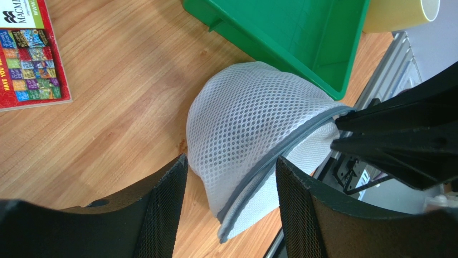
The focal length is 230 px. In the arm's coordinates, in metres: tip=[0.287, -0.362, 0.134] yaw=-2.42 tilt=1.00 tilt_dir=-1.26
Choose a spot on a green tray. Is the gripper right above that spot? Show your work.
Green tray: at (298, 34)
Spot straight below the gripper: (195, 153)
Offset right in the image ≈ 0.190 m
Offset up in the image ≈ 0.169 m
Image right, in the arm's axes = (cos(yaw), sin(yaw)) = (cos(-2.42), sin(-2.42)) = (-0.751, -0.661)
Image up, in the arm's axes = (-sin(yaw), cos(yaw)) = (0.661, -0.751)
Move = offset right · image right + offset up · image up = 0.190 · (-0.751, -0.661) + 0.169 · (0.661, -0.751) = (-0.031, -0.253) m
Goal = tip + move = (0.287, -0.362) + (-0.031, -0.253) = (0.256, -0.615) m
Length of the move = √((-0.031)² + (-0.253)²) = 0.255 m
Lined up (within 0.02 m)? 0.255 ≥ 0.02, so no
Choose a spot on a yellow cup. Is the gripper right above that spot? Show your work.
Yellow cup: at (393, 15)
Spot straight below the gripper: (195, 153)
Offset right in the image ≈ 0.356 m
Offset up in the image ≈ 0.220 m
Image right, in the arm's axes = (cos(yaw), sin(yaw)) = (cos(-2.42), sin(-2.42)) = (-0.751, -0.661)
Image up, in the arm's axes = (-sin(yaw), cos(yaw)) = (0.661, -0.751)
Move = offset right · image right + offset up · image up = 0.356 · (-0.751, -0.661) + 0.220 · (0.661, -0.751) = (-0.122, -0.401) m
Goal = tip + move = (0.287, -0.362) + (-0.122, -0.401) = (0.165, -0.763) m
Length of the move = √((-0.122)² + (-0.401)²) = 0.419 m
Lined up (within 0.02 m)? 0.419 ≥ 0.02, so no
